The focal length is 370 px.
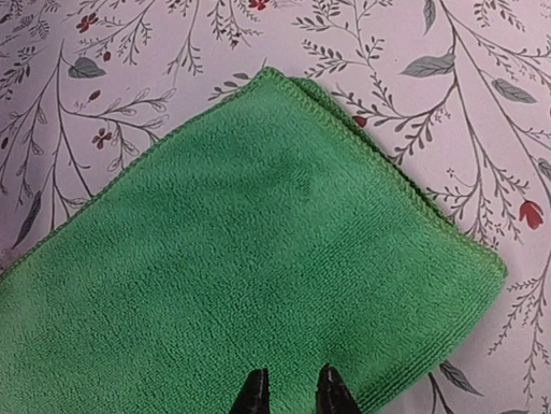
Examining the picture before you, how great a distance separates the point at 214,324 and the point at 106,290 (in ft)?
0.166

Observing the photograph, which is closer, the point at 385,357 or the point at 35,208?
the point at 385,357

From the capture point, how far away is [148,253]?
14.9cm

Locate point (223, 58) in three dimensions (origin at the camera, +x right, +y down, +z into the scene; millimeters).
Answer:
(-30, -84, 194)

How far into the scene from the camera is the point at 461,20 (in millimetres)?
196

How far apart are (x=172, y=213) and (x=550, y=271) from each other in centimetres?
18.2

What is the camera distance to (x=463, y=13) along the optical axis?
0.650ft

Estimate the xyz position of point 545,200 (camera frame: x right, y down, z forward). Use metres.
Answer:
(0.140, -0.002, 0.154)

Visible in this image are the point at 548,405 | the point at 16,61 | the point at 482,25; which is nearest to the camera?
the point at 548,405

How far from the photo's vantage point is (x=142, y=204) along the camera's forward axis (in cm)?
15.8

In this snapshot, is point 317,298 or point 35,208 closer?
point 317,298

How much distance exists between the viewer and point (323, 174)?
15.5 cm

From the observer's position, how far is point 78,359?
13.5 centimetres

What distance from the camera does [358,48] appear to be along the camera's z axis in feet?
0.625

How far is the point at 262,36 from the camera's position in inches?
7.80

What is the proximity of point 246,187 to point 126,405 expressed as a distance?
0.107 meters

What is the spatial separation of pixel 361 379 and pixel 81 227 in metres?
0.139

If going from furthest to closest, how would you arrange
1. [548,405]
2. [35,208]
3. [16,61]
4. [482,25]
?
[16,61] > [482,25] > [35,208] > [548,405]

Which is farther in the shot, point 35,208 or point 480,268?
point 35,208

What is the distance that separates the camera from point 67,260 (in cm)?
15.2

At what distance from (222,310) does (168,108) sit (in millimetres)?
111

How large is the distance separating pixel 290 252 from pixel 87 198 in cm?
10.8

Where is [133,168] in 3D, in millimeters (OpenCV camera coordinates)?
(-68, -18, 165)
